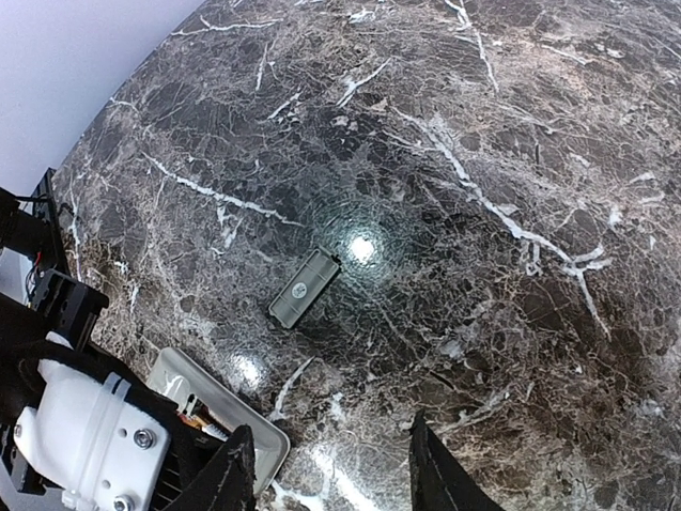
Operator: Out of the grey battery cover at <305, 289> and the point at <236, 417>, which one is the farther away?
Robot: The grey battery cover at <305, 289>.
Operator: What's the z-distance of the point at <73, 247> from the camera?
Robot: Somewhere near 39.9 cm.
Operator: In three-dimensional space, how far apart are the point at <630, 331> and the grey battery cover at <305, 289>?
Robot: My estimate is 21.3 cm.
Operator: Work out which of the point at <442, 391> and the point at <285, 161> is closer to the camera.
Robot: I'd say the point at <442, 391>.
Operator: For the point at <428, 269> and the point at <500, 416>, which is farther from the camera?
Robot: I think the point at <428, 269>.
